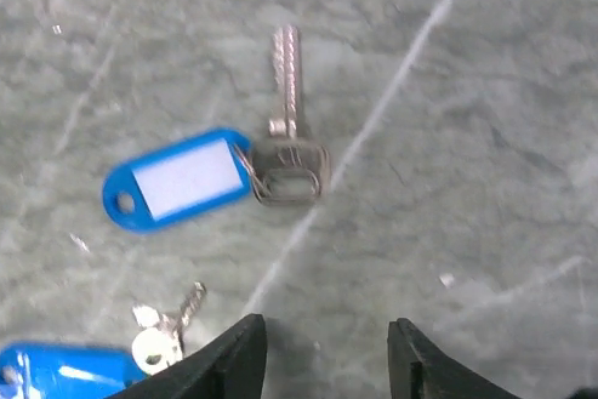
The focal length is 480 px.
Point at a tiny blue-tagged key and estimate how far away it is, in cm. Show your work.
Position in the image: (192, 176)
Edge pixels: (106, 209), (247, 156)
Apparent size = √((247 - 106)² + (209 - 156)²) = 151 px
Real size ≈ 4.6 cm
Distance = focal length · real size / apparent size = 480 · 4.6 / 151 = 14.6 cm
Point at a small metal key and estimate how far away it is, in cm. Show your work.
Position in the image: (289, 158)
Edge pixels: (275, 33), (294, 204)
Apparent size = √((294 - 275)² + (204 - 33)²) = 172 px
Real size ≈ 5.1 cm
Distance = focal length · real size / apparent size = 480 · 5.1 / 172 = 14.2 cm
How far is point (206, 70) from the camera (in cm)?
14.1
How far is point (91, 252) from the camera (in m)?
0.147
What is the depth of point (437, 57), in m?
0.146
